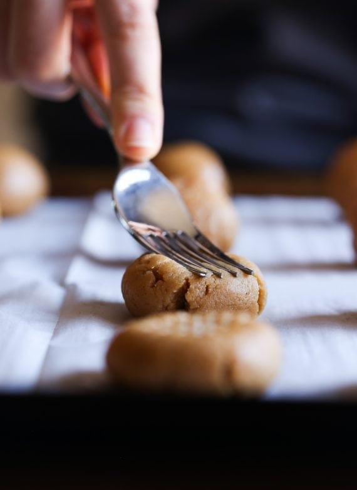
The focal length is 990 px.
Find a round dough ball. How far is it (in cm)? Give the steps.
Position in the image: (196, 353)
Endpoints: (108, 353), (280, 354)
Apparent size = sqrt((280 - 108)**2 + (354 - 353)**2) = 172 px
True size ~ 4.6 cm
Distance = focal length * true size / apparent size = 990 * 4.6 / 172 = 26.5 cm
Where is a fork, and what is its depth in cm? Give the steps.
Position in the image: (153, 199)
Endpoints: (76, 51), (203, 275)
Apparent size = sqrt((203 - 76)**2 + (275 - 51)**2) = 257 px
True size ~ 8.8 cm
Distance = focal length * true size / apparent size = 990 * 8.8 / 257 = 33.9 cm
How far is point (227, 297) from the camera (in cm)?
31.2
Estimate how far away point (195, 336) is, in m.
0.268
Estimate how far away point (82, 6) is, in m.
0.391
